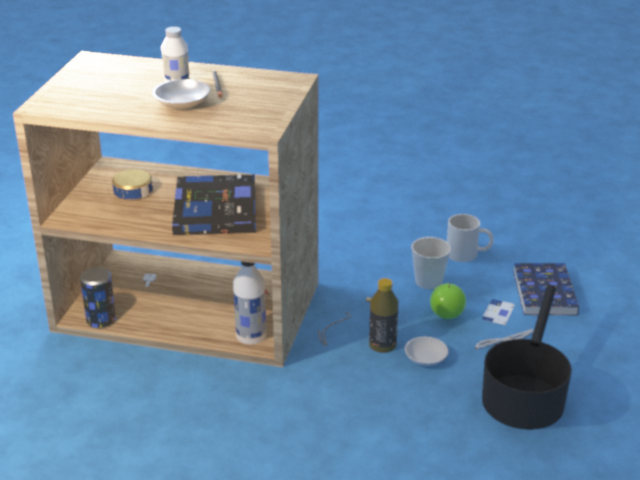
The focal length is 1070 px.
How far away from the viewer does the bottle at (383, 318) sit? Report lengths in cm. Leave out the unit.
=> 225
The can at (98, 297) vs pixel (538, 222), which is nearer the lens?
=> can at (98, 297)
Need depth of the cup at (430, 261) from the camera. Report lengths in cm. Leave out the unit.
=> 244
What is the depth value of pixel (619, 145)? Report lengths in cm. Leave out the unit.
=> 311
How far away does pixel (523, 330) sit from the point where this was shot? Report lengths in cm. Leave out the unit.
=> 236
How far does the camera sit from pixel (189, 347)? Report lengths in cm. Leave out the unit.
=> 229
What depth does the camera see pixel (222, 349) at? Report lengths in cm. Leave out the unit.
=> 228
